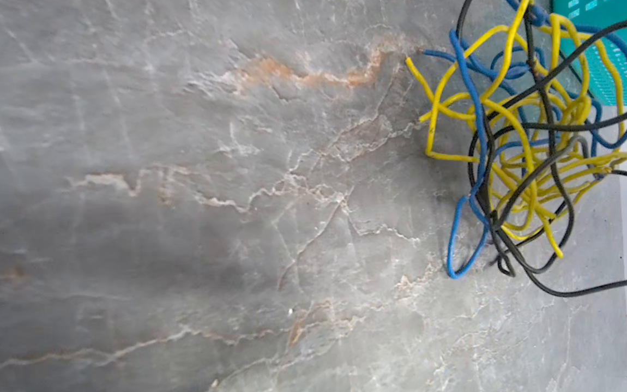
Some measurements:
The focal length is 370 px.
Of the surface at x=604, y=372 and the surface at x=76, y=264, the more remote from the camera is the surface at x=604, y=372.
The surface at x=249, y=301 has a depth from the camera of 118 mm.
Along the camera's viewing axis, the surface at x=618, y=197 is 568 mm out.
Of the surface at x=380, y=235 and the surface at x=235, y=384, the more distant from the viewpoint is the surface at x=380, y=235.
The actual distance between the surface at x=510, y=354 and the surface at x=76, y=264 is close to 268 mm.
The surface at x=380, y=235 and the surface at x=604, y=372 sit about 451 mm from each other.
The distance between the lens and the surface at x=510, y=354 is 251 mm.
